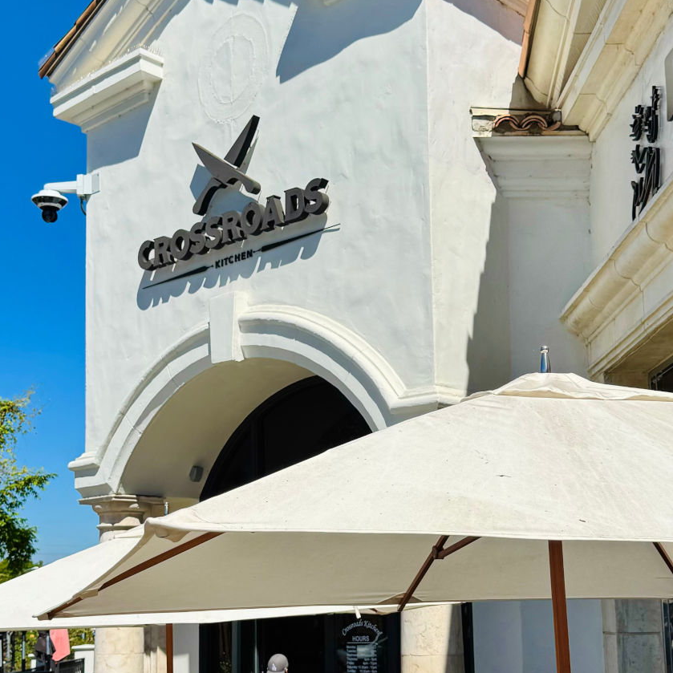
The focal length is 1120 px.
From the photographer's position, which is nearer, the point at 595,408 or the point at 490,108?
the point at 595,408

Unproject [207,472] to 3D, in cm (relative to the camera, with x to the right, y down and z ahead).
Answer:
(-160, 170, 1391)

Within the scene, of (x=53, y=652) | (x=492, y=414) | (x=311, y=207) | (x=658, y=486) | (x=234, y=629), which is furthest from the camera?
(x=53, y=652)

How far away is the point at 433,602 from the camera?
520cm

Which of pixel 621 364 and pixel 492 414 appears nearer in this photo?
pixel 492 414

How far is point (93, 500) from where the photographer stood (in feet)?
43.2

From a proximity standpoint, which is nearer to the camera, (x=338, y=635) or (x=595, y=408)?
(x=595, y=408)

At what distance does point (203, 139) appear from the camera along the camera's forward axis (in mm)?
12118

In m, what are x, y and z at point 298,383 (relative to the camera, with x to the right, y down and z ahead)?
(-0.43, 0.55, 12.99)

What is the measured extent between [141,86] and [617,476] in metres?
11.1

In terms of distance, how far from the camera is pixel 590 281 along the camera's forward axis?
8525 millimetres

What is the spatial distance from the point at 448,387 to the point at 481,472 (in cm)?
676

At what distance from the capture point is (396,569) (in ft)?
16.0

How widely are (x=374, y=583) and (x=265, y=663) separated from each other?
829 centimetres

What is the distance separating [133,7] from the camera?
43.6ft

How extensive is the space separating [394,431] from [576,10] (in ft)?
21.1

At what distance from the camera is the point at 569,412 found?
3271 millimetres

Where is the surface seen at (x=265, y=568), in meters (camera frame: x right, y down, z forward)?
(-0.27, 0.88, 4.24)

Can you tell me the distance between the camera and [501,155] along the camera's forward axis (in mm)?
10005

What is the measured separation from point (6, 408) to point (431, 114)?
22.7m

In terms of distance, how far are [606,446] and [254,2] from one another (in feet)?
32.2

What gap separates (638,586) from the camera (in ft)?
16.3

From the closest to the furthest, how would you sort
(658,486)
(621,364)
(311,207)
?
(658,486), (621,364), (311,207)
